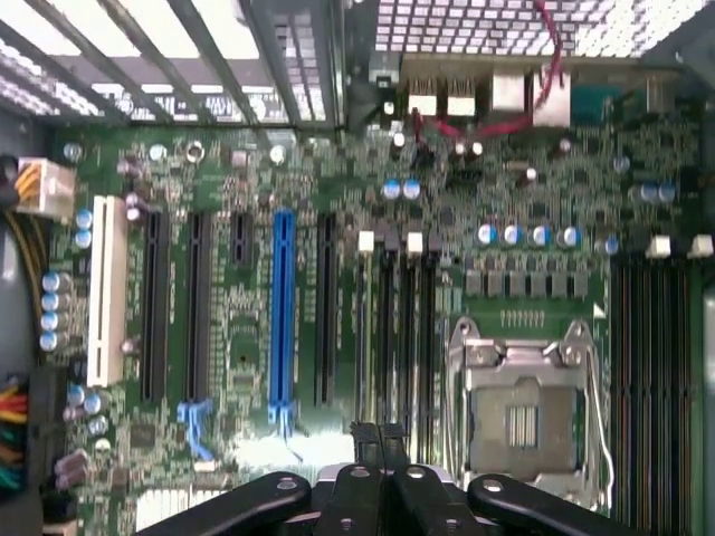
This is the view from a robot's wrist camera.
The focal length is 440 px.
Query: If you measured straight from the surface at (41, 331) to the surface at (694, 321) with a ruler, what would you get?
[a] 17 centimetres [b] 32 centimetres [c] 59 centimetres
Result: b
Query: Between the surface at (575, 365) and the surface at (671, 161), what's the distance?
[a] 25 centimetres [b] 12 centimetres
Result: b
Query: What's the camera depth reading for the surface at (575, 365)?
[a] 8 centimetres [b] 21 centimetres [c] 34 centimetres [d] 13 centimetres
Result: b
Query: Where along the depth axis is the surface at (553, 298), counting from the camera?
[a] 43 centimetres [b] 22 centimetres
Result: b
Query: Is it more than 12 centimetres from the camera to the surface at (41, 331)?
[a] No [b] Yes
Result: b
Query: Estimate how far from the lens the surface at (280, 441) is.
[a] 21 centimetres [b] 35 centimetres
Result: a
Query: How far off is the surface at (622, 73) from whoever took this picture?
[a] 41 centimetres [b] 9 centimetres [c] 19 centimetres
Result: c
